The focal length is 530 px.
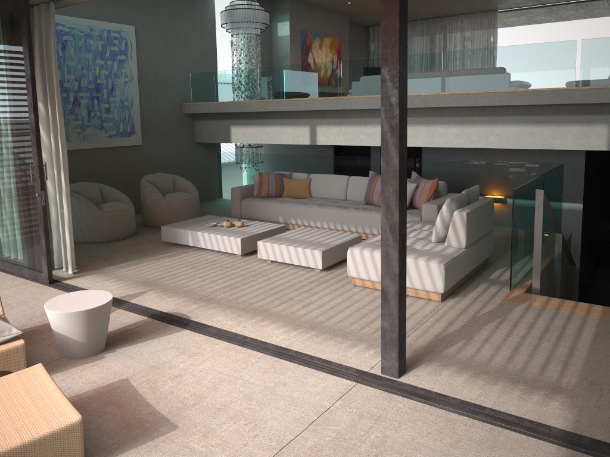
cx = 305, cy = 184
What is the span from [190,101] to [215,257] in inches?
186

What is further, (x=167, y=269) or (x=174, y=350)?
(x=167, y=269)

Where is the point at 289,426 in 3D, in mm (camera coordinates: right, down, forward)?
(-85, 1360, 2948)

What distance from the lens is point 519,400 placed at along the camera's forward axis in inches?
123

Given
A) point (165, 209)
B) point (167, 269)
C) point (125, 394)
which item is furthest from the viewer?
point (165, 209)

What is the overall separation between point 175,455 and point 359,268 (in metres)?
2.76

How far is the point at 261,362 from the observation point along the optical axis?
3728mm

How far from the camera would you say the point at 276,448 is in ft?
9.06

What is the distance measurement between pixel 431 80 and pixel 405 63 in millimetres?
4455

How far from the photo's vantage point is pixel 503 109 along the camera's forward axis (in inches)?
277

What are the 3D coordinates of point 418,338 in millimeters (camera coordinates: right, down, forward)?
(865, 1179, 4012)

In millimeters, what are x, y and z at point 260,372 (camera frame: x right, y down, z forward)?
(-306, 1280, 3582)

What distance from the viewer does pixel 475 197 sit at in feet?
18.8

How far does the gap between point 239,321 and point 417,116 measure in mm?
4513

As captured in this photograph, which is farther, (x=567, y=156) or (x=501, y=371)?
(x=567, y=156)

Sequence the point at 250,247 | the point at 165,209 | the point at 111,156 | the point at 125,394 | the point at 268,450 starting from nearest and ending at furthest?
the point at 268,450
the point at 125,394
the point at 250,247
the point at 165,209
the point at 111,156

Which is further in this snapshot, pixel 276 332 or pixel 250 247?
pixel 250 247

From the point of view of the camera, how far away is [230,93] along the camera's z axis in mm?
9653

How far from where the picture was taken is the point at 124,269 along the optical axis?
236 inches

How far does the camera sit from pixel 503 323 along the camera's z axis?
4268 millimetres

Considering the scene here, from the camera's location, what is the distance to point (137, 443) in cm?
283

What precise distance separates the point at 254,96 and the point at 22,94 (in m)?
4.46

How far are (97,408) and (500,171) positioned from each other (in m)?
6.25
